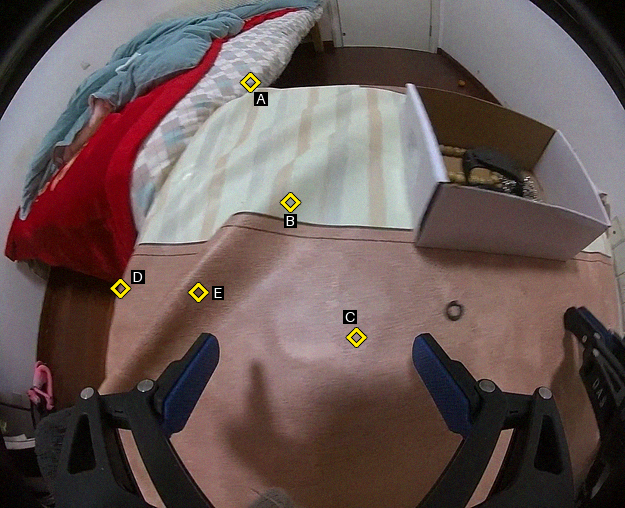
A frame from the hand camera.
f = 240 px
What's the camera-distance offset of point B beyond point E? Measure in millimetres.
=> 25 mm, approximately.
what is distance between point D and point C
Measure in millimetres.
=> They're about 228 mm apart.
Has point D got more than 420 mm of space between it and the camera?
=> No
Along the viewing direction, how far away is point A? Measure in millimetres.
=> Estimated at 352 mm.
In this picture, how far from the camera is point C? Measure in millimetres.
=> Point C sits about 144 mm away.
